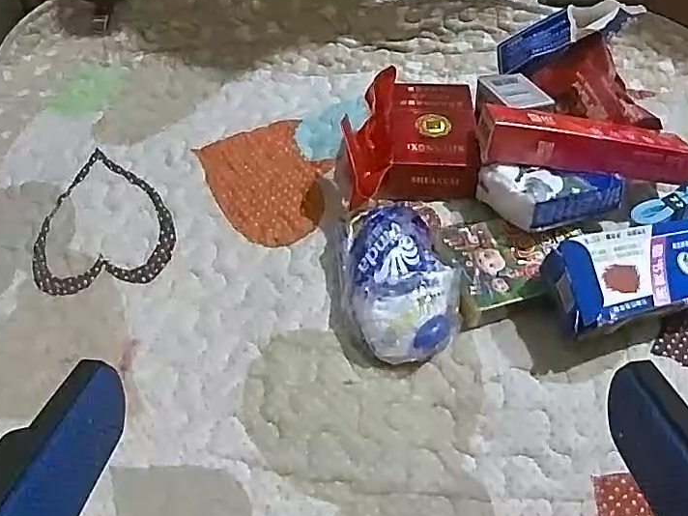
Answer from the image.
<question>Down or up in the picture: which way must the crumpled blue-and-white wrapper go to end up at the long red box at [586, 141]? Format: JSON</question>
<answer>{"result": "up"}</answer>
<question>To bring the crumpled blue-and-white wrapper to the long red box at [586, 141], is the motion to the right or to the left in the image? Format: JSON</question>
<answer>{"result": "right"}</answer>
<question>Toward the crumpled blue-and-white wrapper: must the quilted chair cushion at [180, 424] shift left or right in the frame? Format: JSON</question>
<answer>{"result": "right"}</answer>
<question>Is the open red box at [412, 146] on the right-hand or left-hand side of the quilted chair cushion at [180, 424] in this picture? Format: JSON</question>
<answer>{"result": "right"}</answer>
